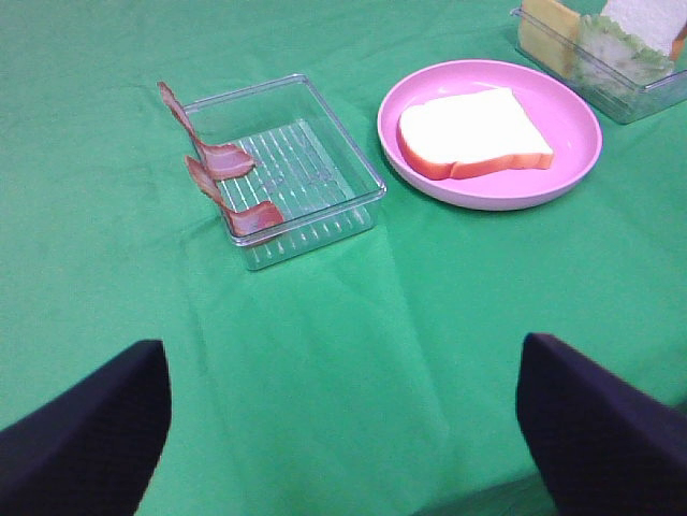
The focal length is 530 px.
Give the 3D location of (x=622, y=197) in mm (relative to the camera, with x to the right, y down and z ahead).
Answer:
(257, -34, 489)

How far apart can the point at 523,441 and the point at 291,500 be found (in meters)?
0.15

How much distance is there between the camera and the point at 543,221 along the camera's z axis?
47.1 cm

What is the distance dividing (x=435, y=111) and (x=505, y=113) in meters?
0.07

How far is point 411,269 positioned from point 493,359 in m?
0.10

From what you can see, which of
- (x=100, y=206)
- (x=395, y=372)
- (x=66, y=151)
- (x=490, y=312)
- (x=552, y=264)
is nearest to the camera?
(x=395, y=372)

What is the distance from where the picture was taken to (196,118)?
52.7cm

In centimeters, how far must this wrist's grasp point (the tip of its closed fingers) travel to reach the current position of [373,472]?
25.0

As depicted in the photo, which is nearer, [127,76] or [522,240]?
[522,240]

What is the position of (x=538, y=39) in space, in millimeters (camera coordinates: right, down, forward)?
(226, -224, 613)

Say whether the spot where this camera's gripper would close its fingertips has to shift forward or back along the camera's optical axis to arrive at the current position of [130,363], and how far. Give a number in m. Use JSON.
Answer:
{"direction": "back", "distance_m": 0.019}

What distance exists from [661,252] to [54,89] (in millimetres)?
652

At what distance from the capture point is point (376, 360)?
38.8 centimetres

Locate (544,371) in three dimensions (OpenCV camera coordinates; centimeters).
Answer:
(4.1, 2.7, 10.7)

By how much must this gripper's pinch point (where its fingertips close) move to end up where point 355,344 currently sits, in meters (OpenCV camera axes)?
(0.011, 0.051, 0.276)

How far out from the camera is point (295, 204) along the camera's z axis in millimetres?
491

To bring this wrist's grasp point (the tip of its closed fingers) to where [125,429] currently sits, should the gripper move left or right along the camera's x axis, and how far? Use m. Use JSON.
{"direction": "left", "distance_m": 0.040}

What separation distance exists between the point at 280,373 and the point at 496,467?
157mm

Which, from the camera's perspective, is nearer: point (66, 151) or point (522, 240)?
point (522, 240)

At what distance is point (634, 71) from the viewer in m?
0.52

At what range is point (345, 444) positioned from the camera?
35.1 cm

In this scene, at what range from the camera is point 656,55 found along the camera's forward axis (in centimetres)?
50.5

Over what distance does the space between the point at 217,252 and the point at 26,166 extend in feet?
0.78

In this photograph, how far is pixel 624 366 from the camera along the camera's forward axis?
0.38m

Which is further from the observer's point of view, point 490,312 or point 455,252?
point 455,252

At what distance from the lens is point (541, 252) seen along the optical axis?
44.9cm

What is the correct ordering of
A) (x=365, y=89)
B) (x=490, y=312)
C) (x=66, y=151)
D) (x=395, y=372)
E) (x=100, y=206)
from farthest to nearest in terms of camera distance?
(x=365, y=89), (x=66, y=151), (x=100, y=206), (x=490, y=312), (x=395, y=372)
